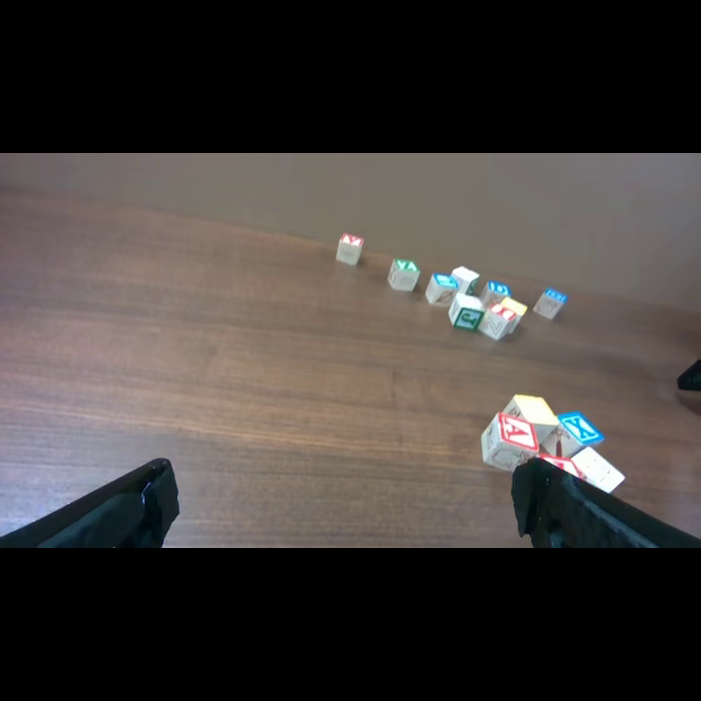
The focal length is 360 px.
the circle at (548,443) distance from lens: 0.293 metres
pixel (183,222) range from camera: 0.499 metres
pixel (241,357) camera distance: 0.313 metres
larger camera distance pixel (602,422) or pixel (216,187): pixel (216,187)
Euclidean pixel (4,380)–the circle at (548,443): 0.411 metres
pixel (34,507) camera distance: 0.189 metres
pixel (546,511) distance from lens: 0.084 metres
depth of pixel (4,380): 0.245 metres
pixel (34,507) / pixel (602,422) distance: 0.444 metres
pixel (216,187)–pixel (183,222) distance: 0.068 metres
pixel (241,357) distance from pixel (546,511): 0.272 metres
